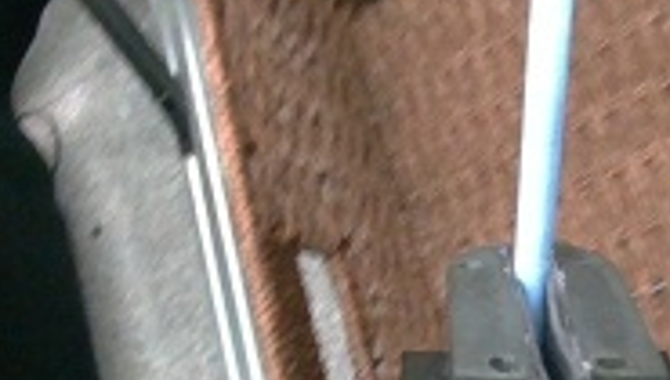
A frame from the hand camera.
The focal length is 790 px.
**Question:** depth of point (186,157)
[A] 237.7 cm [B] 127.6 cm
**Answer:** [B] 127.6 cm

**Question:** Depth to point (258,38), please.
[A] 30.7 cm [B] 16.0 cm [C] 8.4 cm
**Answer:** [A] 30.7 cm

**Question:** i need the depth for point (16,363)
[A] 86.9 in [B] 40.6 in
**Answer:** [B] 40.6 in

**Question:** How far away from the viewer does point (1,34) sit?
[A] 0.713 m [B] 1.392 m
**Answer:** [B] 1.392 m

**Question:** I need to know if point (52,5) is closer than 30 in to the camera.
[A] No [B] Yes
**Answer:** [A] No

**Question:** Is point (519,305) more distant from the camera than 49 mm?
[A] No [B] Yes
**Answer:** [B] Yes

